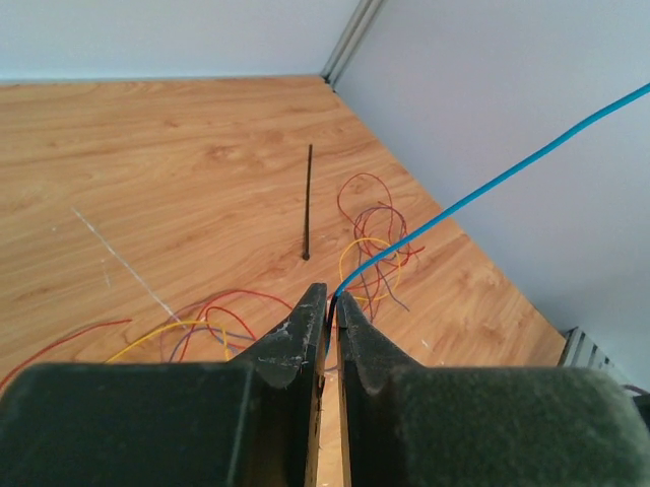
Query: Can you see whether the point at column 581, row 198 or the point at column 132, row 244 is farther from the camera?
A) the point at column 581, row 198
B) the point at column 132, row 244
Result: A)
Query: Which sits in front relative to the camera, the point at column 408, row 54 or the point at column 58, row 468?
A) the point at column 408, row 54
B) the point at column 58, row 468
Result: B)
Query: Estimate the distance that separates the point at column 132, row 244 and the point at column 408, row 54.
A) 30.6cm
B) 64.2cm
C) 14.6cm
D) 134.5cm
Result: B)
